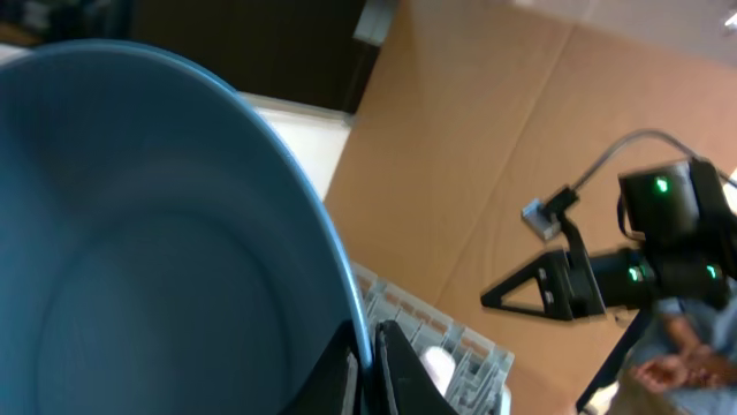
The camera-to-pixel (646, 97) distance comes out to 0.779 m.
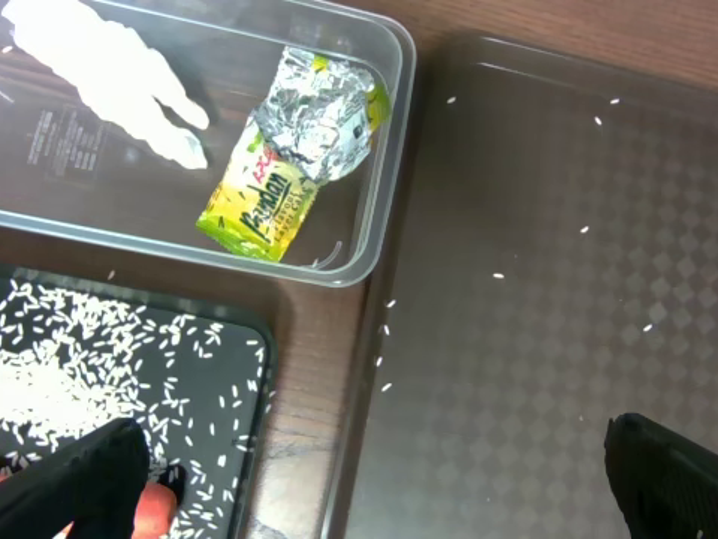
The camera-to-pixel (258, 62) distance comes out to 0.278 m.
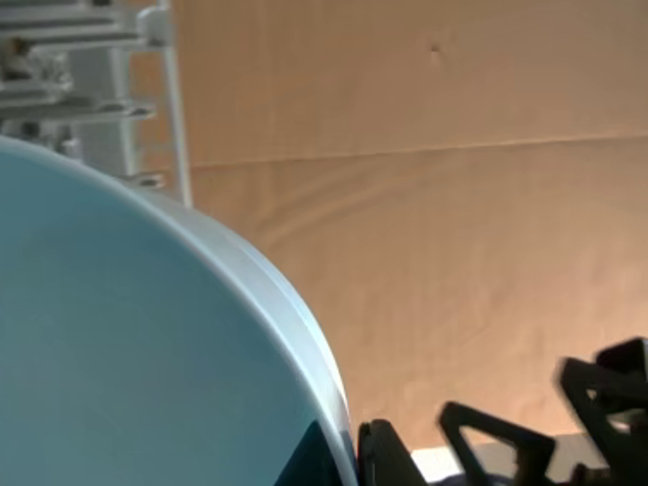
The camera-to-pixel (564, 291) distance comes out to 0.718 m.
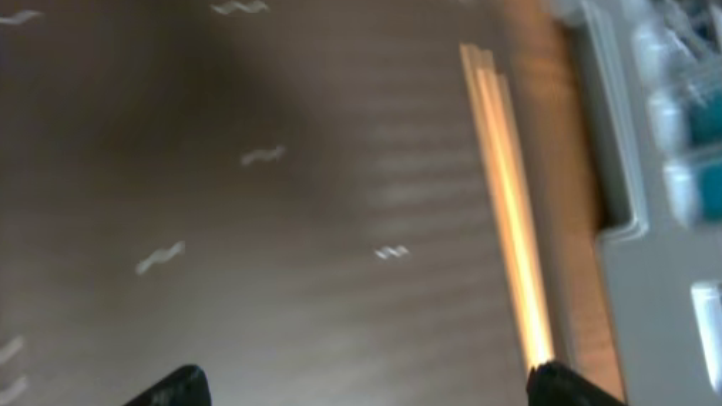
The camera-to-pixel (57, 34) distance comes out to 0.210 m.
